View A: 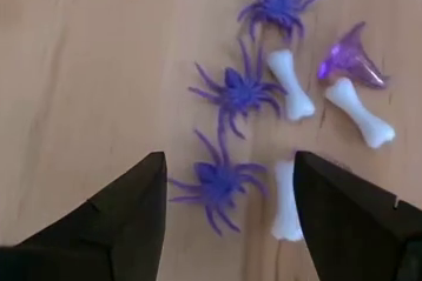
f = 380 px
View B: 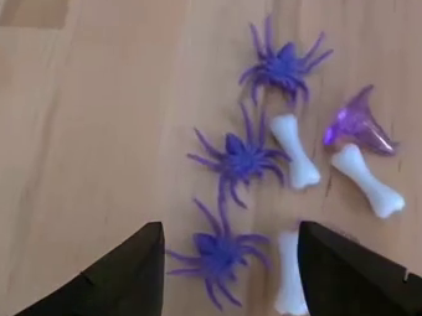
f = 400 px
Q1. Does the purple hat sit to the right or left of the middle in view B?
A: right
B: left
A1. A

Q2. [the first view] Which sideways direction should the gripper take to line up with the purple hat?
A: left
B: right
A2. B

